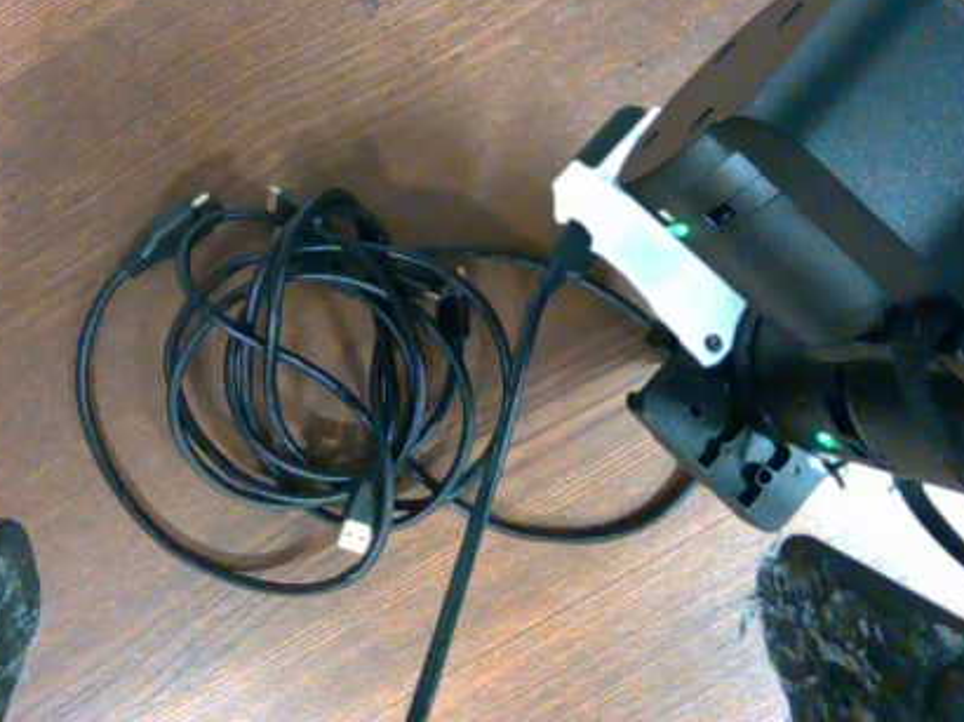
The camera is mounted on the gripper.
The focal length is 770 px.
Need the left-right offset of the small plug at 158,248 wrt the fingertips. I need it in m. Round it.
0.12 to the left
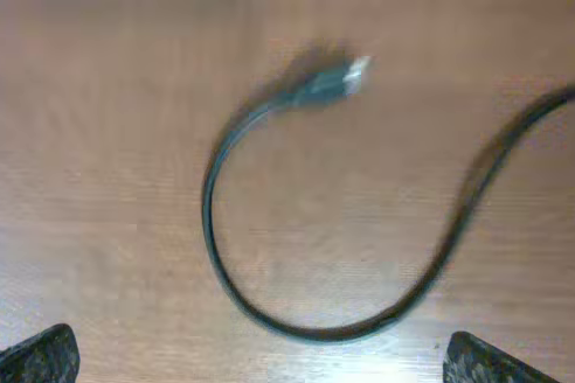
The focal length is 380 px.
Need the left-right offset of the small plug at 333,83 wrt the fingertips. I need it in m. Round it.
0.04 to the right
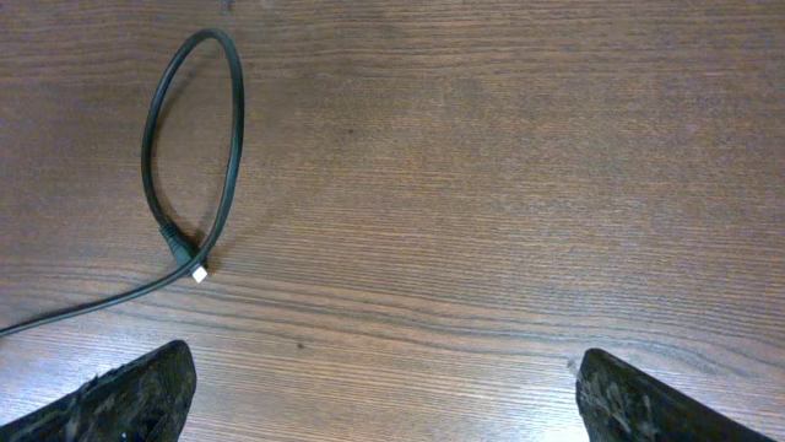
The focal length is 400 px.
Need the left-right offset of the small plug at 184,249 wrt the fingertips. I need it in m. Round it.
0.14 to the left
